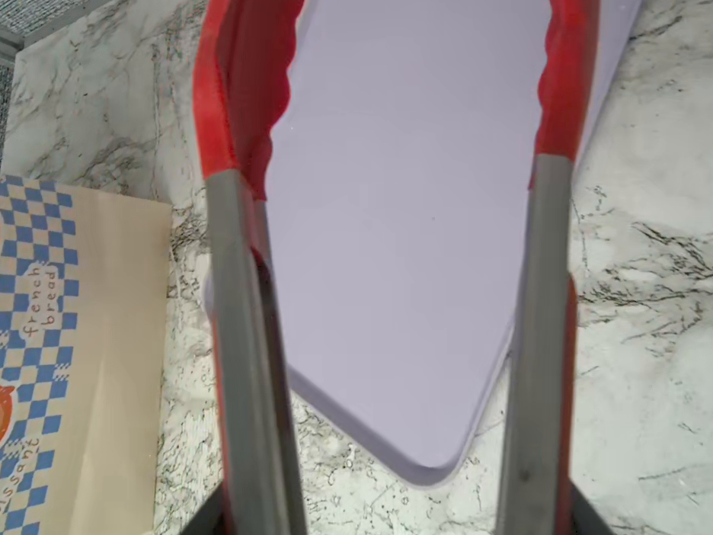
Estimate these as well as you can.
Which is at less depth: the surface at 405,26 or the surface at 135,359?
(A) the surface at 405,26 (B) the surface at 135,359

A

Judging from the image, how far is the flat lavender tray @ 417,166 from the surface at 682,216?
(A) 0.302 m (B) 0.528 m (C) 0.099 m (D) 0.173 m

D

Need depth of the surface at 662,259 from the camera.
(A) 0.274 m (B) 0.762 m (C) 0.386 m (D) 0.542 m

A

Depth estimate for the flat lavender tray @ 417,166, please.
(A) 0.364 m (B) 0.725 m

A

